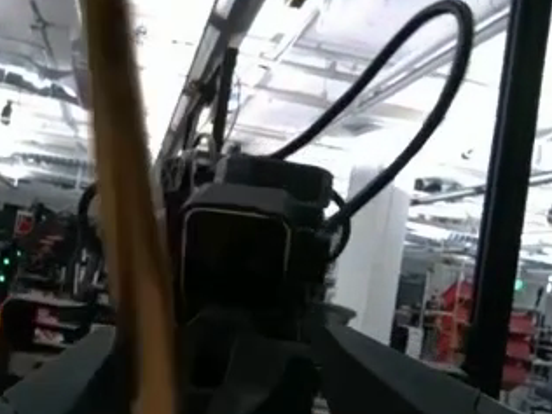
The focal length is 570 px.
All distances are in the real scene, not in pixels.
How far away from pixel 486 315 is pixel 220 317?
532 mm

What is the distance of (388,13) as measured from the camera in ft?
11.39

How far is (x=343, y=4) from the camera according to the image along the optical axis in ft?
11.16

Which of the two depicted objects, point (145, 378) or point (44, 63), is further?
point (44, 63)

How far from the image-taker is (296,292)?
9.35 inches

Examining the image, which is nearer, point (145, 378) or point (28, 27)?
point (145, 378)

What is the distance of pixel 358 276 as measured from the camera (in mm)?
4826

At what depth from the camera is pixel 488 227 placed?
70.4cm

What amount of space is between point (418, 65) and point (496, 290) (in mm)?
3335

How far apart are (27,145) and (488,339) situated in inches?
199.70

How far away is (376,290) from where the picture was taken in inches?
189.30

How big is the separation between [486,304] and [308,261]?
0.51 metres

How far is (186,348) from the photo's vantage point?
0.698 feet

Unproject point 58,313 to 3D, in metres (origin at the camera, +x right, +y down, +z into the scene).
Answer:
(-0.090, 0.044, 0.221)

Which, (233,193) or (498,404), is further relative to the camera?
(233,193)

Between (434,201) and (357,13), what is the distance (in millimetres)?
2520

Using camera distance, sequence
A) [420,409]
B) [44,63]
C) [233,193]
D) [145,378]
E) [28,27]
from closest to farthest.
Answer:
[420,409], [145,378], [233,193], [28,27], [44,63]

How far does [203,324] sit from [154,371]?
0.407 ft

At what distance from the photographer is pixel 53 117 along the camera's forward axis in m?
5.09

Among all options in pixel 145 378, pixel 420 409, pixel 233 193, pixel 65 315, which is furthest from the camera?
pixel 233 193

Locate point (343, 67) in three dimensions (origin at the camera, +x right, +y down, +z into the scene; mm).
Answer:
(434, -946, 4096)

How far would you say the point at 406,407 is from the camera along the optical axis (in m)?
0.08

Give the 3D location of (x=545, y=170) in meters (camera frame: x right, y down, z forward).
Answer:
(2.275, -0.295, 5.368)
